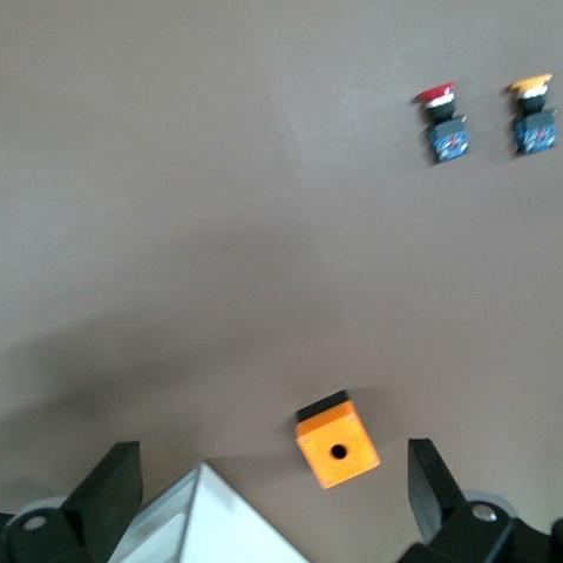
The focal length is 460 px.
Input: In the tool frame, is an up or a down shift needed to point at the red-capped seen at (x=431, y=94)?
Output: up
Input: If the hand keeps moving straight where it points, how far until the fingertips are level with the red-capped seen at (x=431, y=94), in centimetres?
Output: 34.2 centimetres
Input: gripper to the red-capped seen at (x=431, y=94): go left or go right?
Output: right
